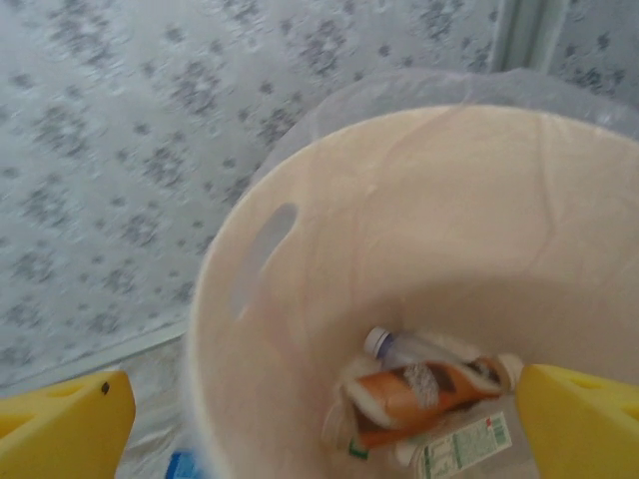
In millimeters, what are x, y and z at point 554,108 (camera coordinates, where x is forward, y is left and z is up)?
(232, -140, 79)

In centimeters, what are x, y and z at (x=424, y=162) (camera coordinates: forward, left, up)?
(28.6, -7.6, 5.7)

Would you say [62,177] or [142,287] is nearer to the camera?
[62,177]

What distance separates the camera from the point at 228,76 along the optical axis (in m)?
0.332

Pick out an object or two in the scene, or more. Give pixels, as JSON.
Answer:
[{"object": "brown-label bottle", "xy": [429, 390]}]

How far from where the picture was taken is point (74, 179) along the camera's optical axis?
35.2 centimetres

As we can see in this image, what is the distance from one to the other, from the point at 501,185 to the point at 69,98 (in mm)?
338

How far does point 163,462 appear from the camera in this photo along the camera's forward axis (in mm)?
426

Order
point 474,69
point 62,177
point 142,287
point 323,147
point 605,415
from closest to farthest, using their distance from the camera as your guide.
1. point 605,415
2. point 323,147
3. point 62,177
4. point 474,69
5. point 142,287

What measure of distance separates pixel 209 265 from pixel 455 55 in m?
0.337

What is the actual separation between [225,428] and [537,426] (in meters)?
0.126

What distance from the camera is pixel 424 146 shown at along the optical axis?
0.276 metres

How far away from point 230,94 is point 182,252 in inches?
8.08

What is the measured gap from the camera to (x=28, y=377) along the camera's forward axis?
20.56 inches

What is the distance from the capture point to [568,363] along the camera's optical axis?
1.058ft

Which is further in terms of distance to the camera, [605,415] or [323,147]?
[323,147]

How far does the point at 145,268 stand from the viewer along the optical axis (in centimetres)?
46.2

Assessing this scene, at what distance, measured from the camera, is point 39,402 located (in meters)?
0.075
